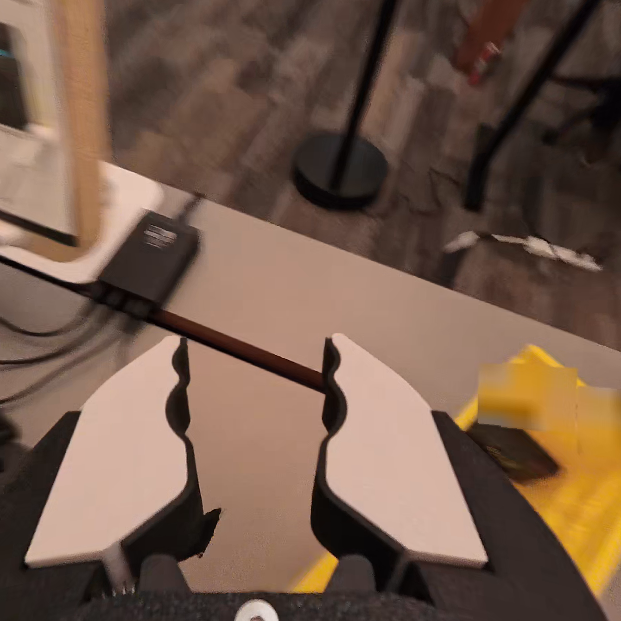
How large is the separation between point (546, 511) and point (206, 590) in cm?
25.8

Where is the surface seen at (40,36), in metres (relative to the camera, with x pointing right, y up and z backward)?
(-0.143, 0.142, -0.200)

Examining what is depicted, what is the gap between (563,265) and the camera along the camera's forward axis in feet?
5.304

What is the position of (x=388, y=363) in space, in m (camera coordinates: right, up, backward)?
(0.074, -0.057, -0.382)

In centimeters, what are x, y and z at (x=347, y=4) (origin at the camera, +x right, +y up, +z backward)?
(17.6, 172.2, -249.8)

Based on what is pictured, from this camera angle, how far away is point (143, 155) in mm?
1495

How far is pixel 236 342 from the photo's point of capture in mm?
359

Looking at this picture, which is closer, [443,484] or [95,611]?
[95,611]

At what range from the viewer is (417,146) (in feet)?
6.130

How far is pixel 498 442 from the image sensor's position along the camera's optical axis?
321 millimetres

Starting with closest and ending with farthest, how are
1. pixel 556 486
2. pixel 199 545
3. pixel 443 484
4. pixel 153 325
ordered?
pixel 443 484
pixel 199 545
pixel 556 486
pixel 153 325

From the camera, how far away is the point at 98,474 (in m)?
0.066

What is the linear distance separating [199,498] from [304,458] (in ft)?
0.843

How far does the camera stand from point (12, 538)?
0.170ft

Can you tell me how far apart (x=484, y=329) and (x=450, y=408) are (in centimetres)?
10.7

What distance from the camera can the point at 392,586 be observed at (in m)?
0.062

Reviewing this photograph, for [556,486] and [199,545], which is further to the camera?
[556,486]

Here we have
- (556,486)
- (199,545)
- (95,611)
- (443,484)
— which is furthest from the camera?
(556,486)

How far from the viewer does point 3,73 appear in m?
0.211

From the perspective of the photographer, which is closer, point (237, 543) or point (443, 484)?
point (443, 484)

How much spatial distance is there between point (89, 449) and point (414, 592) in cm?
6.8

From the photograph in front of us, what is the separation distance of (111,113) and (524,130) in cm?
189.1

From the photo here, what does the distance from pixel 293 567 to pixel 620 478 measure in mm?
234
